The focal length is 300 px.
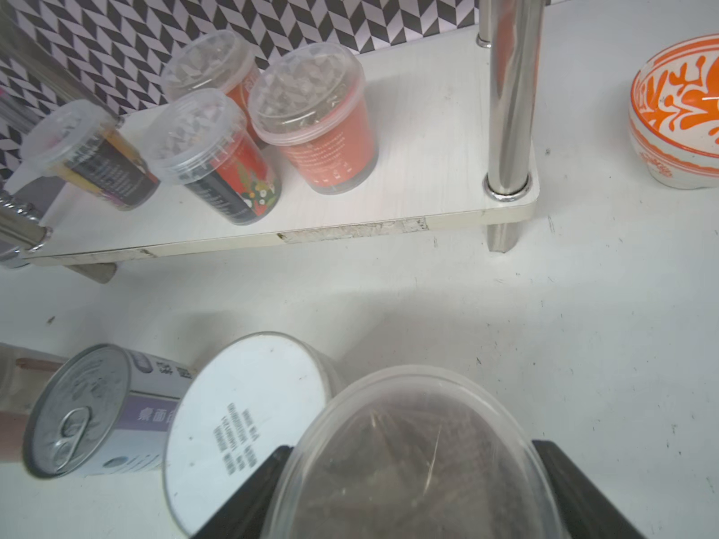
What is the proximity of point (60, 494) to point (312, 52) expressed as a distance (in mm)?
384

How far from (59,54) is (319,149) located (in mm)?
600

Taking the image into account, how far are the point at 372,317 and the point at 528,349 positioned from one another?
0.12 meters

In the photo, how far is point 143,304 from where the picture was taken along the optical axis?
1.129 ft

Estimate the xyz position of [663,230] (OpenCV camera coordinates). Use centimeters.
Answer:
(22.9, -2.8, 20.2)

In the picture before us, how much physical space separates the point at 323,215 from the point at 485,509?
193 mm

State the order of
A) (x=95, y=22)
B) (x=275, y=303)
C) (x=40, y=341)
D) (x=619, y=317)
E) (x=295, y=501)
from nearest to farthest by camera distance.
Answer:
(x=295, y=501)
(x=619, y=317)
(x=275, y=303)
(x=40, y=341)
(x=95, y=22)

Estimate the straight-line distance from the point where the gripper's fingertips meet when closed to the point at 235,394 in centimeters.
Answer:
9.1

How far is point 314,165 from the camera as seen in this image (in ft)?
0.70

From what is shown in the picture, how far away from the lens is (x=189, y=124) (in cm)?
22.0

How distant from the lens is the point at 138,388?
19.9cm

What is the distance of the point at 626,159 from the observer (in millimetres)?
237

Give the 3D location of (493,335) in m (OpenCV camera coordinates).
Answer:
(0.100, 0.046, 0.211)

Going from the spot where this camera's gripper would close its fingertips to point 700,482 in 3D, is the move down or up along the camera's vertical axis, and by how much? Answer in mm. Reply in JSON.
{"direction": "down", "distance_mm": 55}

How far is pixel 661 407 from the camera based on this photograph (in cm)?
15.9

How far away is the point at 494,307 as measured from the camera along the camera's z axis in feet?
0.72

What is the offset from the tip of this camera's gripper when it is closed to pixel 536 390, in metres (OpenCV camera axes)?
(0.102, 0.021, 0.095)

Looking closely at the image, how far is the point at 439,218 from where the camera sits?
7.81 inches

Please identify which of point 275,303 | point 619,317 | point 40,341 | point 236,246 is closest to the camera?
point 619,317

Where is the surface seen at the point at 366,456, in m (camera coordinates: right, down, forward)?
(0.002, 0.050, 0.084)

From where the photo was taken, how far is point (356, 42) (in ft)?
1.43

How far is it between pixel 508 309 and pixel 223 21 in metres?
0.52

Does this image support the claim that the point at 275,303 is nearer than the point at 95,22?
Yes

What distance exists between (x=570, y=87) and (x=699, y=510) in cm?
33.7

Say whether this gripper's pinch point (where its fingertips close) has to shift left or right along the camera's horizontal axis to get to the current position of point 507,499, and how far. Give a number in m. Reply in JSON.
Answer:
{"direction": "right", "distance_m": 0.022}

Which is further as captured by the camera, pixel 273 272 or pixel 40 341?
pixel 40 341

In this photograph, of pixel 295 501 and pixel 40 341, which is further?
pixel 40 341
